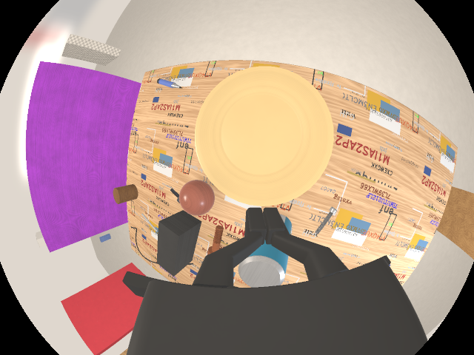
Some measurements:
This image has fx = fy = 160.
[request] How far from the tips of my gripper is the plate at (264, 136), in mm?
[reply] 185 mm
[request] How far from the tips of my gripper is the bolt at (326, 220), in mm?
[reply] 193 mm
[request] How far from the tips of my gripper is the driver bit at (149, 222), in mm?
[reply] 429 mm
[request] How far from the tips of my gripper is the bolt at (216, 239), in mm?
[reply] 232 mm
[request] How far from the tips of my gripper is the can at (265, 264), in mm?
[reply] 80 mm
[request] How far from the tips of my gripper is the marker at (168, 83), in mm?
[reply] 365 mm
